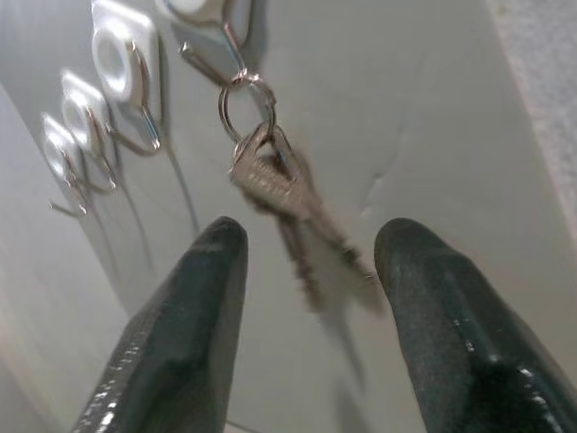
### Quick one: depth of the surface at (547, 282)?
About 8.3cm from the camera.

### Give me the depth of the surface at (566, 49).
That's 6.7cm.

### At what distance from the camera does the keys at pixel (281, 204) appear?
I'd estimate 11.8cm.

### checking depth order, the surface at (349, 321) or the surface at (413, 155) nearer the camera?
The surface at (413, 155), I think.

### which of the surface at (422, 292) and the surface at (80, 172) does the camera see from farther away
The surface at (80, 172) is further.

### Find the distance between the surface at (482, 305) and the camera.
Around 6.7cm.

